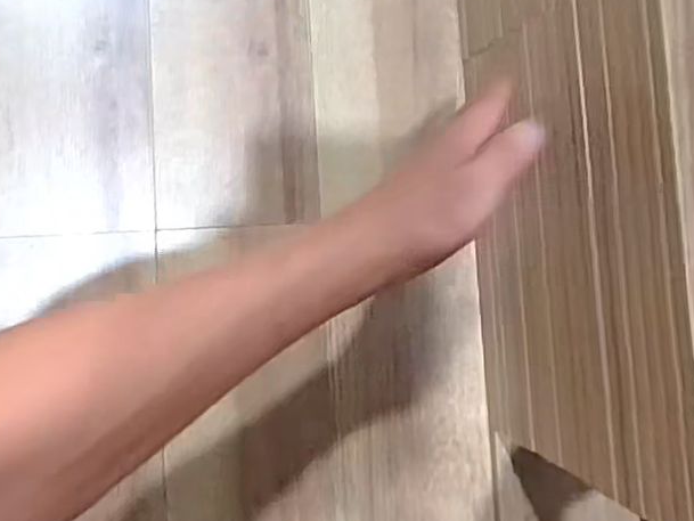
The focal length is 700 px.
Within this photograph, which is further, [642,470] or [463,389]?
[463,389]

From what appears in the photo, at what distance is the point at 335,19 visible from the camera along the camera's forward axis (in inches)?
22.36

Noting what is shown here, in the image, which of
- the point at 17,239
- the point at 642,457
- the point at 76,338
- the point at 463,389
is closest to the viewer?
the point at 76,338

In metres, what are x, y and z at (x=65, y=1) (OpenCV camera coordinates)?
(-0.223, -0.204, 0.510)

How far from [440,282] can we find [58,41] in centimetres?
36.2

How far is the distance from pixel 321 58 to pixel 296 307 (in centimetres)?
31.1

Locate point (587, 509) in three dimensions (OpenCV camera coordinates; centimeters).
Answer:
(18.4, 19.1, 61.2)

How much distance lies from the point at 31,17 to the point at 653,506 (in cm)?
52.2

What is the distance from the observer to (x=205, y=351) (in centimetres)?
29.1

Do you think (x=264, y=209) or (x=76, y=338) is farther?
(x=264, y=209)

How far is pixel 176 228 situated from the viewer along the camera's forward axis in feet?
1.779

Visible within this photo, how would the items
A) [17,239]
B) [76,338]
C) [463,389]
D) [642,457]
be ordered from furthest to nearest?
[463,389] > [17,239] > [642,457] > [76,338]

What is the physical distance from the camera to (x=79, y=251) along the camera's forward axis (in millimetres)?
521

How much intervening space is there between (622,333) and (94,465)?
0.971ft

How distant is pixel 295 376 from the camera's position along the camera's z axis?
565 mm

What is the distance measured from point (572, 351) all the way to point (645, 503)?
0.093 meters

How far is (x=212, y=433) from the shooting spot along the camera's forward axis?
548mm

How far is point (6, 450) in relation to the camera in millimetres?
232

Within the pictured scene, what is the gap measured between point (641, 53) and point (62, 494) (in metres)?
0.348

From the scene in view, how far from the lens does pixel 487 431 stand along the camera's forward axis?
23.91 inches

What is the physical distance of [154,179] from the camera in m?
0.533

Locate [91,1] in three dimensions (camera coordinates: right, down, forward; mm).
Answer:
(-204, -206, 516)

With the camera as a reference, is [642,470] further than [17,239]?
No
